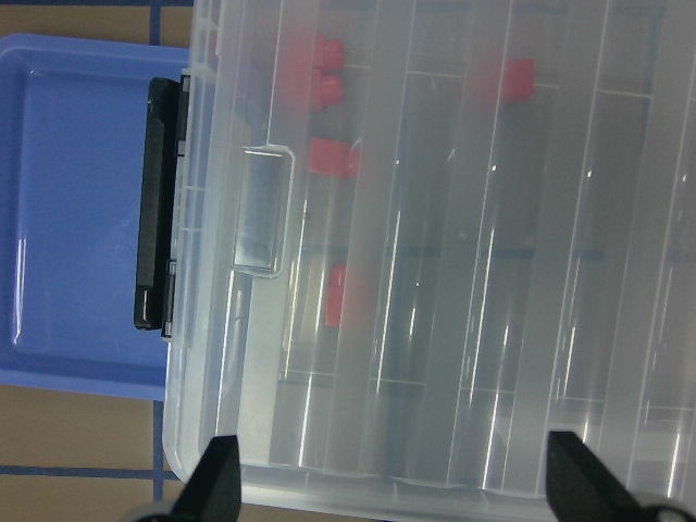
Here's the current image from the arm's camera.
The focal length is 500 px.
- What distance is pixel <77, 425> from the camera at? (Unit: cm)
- Looks like 51.0 centimetres.
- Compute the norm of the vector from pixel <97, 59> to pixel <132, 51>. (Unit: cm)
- Close to 3.5 centimetres.
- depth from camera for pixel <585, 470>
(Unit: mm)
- That's 122 millimetres.
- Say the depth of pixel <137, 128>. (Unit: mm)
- Roughly 488 millimetres.
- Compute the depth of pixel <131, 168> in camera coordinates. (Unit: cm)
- Looks like 49.0 centimetres.
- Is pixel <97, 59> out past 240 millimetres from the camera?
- Yes.
